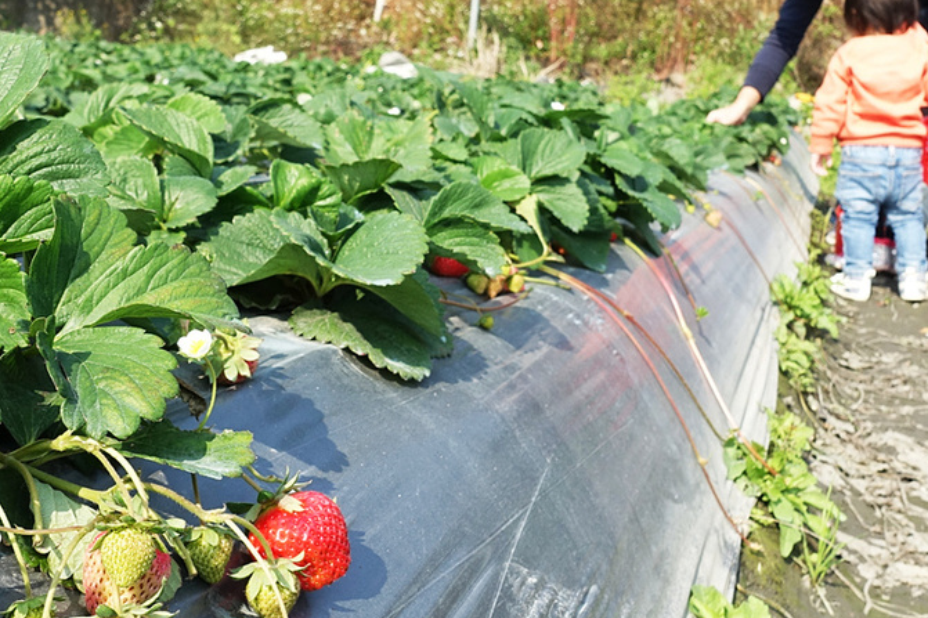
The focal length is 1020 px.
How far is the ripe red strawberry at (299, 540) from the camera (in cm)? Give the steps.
Endpoints: (291, 495), (342, 576)
Physical size ~ 8.7 cm
Size in the image = sqrt((342 - 291)**2 + (576 - 495)**2) = 96 px
Depth = focal length * physical size / size in the image = 1020 * 8.7 / 96 = 92.4 cm
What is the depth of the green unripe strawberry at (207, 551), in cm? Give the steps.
Endpoints: (210, 526), (210, 584)
Physical size ~ 5.0 cm
Size in the image = 584 - 526 = 58 px
Depth = focal length * physical size / size in the image = 1020 * 5.0 / 58 = 87.9 cm
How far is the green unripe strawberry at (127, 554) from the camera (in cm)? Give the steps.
Endpoints: (127, 527), (127, 587)
Physical size ~ 4.6 cm
Size in the image = 587 - 527 = 60 px
Depth = focal length * physical size / size in the image = 1020 * 4.6 / 60 = 78.2 cm
